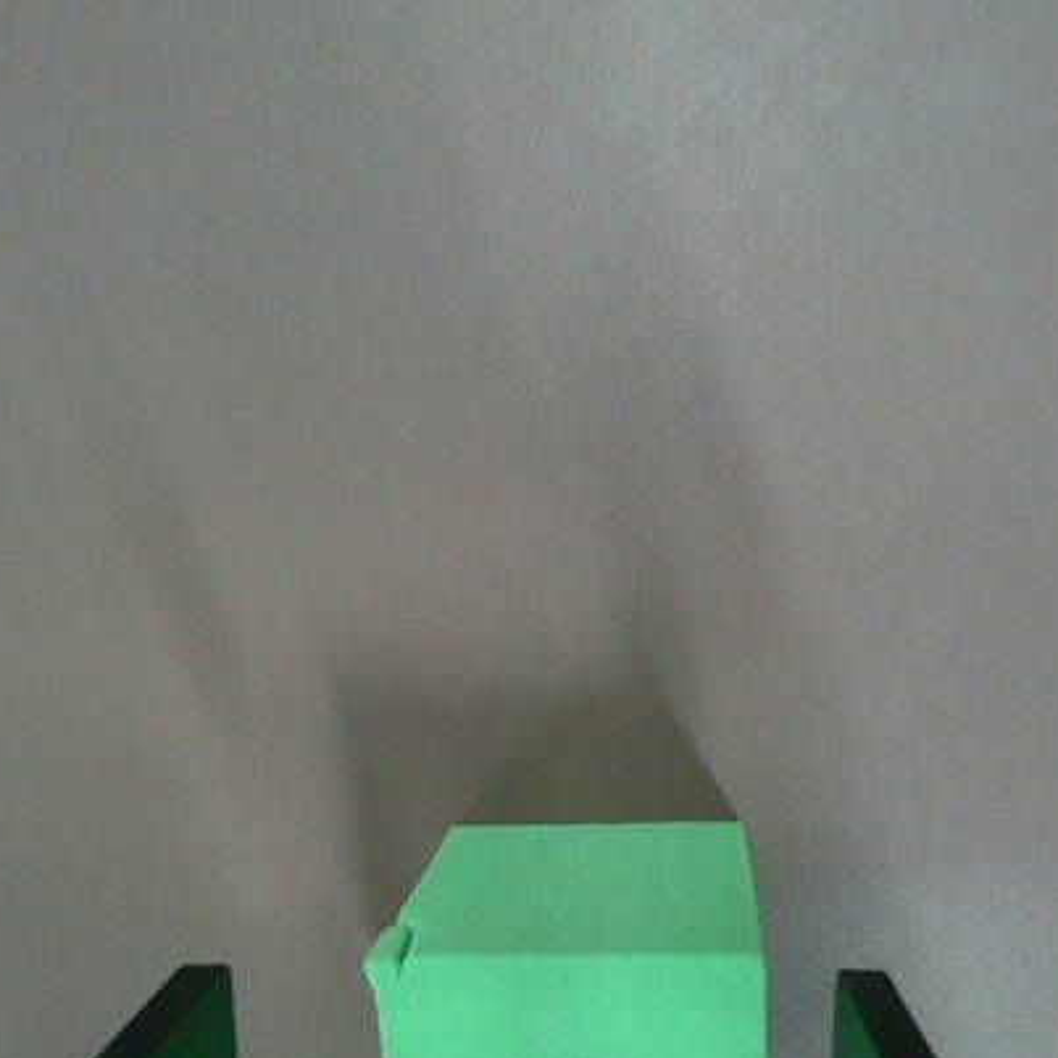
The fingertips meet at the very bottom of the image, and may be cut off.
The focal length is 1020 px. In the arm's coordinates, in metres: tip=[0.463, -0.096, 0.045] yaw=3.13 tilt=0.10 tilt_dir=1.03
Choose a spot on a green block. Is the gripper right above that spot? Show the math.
Green block: at (575, 1056)
Going straight down, the gripper lands at: (533, 1028)
Gap right in the image ≈ 0.007 m
Gap up in the image ≈ -0.001 m
Image right, in the arm's axes = (cos(yaw), sin(yaw)) = (cos(3.13), sin(3.13)) = (-1.000, 0.012)
Image up, in the arm's axes = (-sin(yaw), cos(yaw)) = (-0.012, -1.000)
Move = gap right × image right + gap up × image up = 0.007 × (-1.000, 0.012) + (-0.001) × (-0.012, -1.000) = (-0.007, 0.001) m
Target = tip + move = (0.463, -0.096) + (-0.007, 0.001) = (0.456, -0.095) m
Distance to move = √((-0.007)² + 0.001²) = 0.007 m
Lined up (within 0.02 m)? 0.007 < 0.02, so yes
